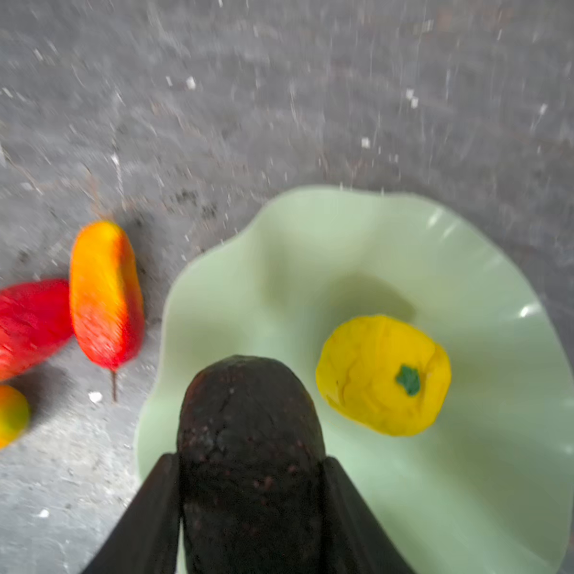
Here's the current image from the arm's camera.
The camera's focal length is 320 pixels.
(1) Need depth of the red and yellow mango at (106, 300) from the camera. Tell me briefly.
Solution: Close to 0.185 metres.
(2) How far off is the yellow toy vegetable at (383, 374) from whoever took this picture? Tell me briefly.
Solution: It's about 0.166 metres away.
